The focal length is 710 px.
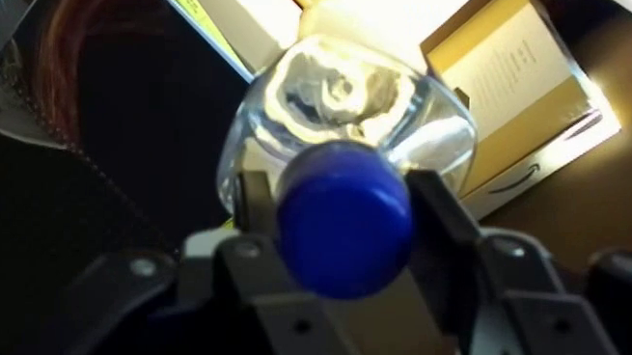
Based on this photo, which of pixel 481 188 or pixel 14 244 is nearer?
pixel 481 188

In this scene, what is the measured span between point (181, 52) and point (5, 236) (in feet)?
3.634

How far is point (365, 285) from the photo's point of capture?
0.532 feet

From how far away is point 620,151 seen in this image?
55.3 centimetres

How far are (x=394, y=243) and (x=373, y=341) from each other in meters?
0.469

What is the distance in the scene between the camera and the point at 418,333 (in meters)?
0.601

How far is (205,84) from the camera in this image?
50.2 centimetres

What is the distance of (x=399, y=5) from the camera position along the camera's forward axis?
762 millimetres

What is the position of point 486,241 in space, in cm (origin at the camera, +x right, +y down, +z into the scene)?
(3.2, 1.2, 14.1)

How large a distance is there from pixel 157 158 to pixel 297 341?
1.483ft

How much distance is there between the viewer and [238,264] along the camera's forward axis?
123 millimetres

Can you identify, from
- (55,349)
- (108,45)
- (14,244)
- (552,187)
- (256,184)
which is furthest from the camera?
(14,244)

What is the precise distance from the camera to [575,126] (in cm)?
56.1

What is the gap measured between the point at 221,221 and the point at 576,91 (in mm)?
293

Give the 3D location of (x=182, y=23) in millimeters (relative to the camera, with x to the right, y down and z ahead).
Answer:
(-94, -109, 487)

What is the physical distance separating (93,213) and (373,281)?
1292mm

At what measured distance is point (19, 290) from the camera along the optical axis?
1474 mm

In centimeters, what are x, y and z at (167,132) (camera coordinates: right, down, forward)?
(-11.2, -3.4, 52.1)

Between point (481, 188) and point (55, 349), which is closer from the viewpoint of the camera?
point (55, 349)

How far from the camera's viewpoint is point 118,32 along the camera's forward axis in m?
0.497

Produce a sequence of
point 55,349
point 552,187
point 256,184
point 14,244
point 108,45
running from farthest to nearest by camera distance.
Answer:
point 14,244, point 552,187, point 108,45, point 256,184, point 55,349

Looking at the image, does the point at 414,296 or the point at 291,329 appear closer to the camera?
the point at 291,329

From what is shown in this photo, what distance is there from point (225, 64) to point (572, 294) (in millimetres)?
394
